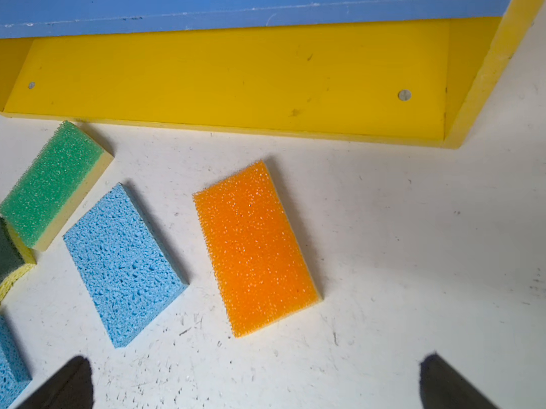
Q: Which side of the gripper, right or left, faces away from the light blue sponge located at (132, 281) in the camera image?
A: Right.
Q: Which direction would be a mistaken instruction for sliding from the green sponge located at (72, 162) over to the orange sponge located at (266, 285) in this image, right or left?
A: Left.
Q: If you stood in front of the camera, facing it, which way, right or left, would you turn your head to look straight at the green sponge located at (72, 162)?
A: Right.
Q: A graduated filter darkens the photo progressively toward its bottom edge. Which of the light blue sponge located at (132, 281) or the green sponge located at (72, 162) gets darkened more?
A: The light blue sponge.
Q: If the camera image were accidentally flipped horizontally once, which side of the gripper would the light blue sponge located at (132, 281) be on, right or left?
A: Right.
